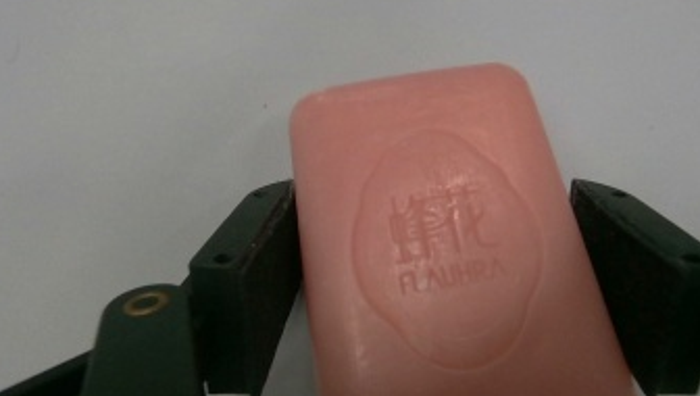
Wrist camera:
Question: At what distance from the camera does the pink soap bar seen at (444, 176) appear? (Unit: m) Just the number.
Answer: 0.085

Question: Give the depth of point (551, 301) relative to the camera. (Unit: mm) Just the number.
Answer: 67

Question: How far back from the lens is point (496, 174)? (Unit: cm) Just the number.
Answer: 8.4

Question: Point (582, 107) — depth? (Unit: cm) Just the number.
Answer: 11.8

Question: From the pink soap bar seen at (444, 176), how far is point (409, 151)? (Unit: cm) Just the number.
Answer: 0.9

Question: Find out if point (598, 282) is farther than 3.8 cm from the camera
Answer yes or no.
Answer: yes

